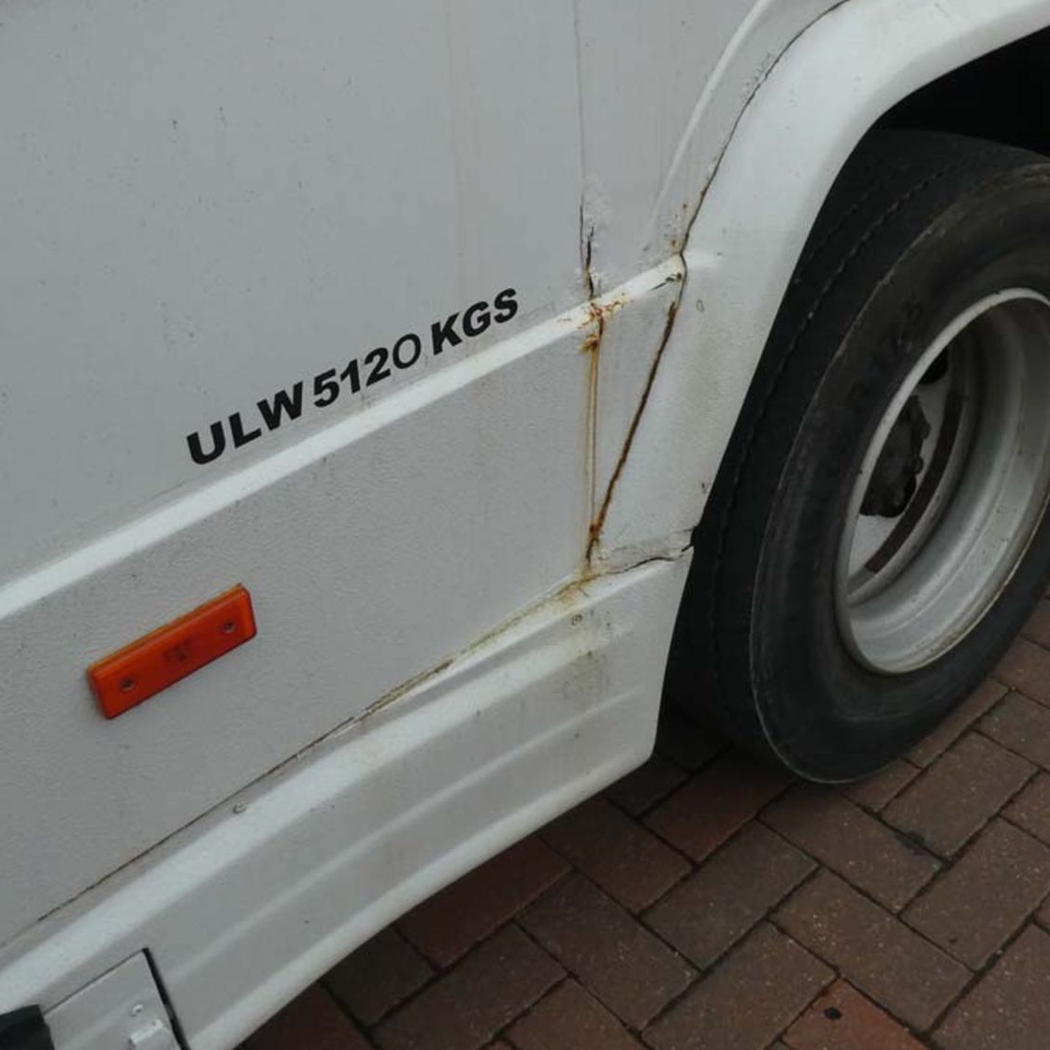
Question: In this picture, how far from the camera is the orange side marker light? Reply in plain English.
Answer: The depth at the orange side marker light is 1.24 m.

Question: I'd like the distance from the camera to the white wheel rim. Reply in plain English.
Answer: From the viewpoint of this photo, the white wheel rim is 2.03 m away.

Question: hey which is further back, point x=955, y=858 or point x=243, y=860
Reply in plain English.
Answer: Between point x=955, y=858 and point x=243, y=860, the object deeper in the scene is point x=955, y=858.

Question: How far is point x=84, y=541 from me, looking through this camera? Reply in plain English.
Answer: Point x=84, y=541 appears at a camera distance of 1.18 m.

Question: At what distance from the camera does point x=168, y=36 appear? Reply in plain English.
Answer: The camera is separated from point x=168, y=36 by 1.11 m.

Question: Say how far the white wheel rim @ x=956, y=482 is from the orange side marker light @ x=172, y=652. Reply in plain English.
Answer: Measured in 3D, the distance from the white wheel rim @ x=956, y=482 to the orange side marker light @ x=172, y=652 is 1.09 m.

